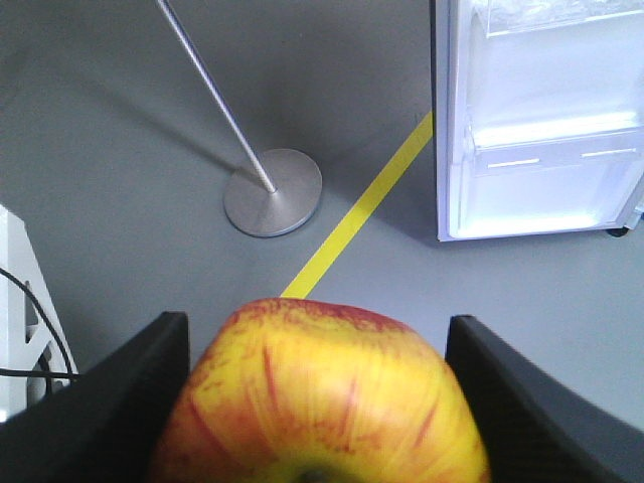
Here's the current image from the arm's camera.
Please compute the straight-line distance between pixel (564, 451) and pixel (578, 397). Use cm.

Roughly 1.5 centimetres in a straight line.

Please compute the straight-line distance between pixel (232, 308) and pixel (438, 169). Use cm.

Roughly 61.3 centimetres in a straight line.

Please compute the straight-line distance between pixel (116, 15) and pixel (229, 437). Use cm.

Roughly 225.6 centimetres in a straight line.

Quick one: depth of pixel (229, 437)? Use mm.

84 millimetres, roughly.

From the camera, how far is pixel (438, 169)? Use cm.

About 88.0 centimetres.

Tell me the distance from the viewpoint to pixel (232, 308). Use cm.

120.8 centimetres from the camera.

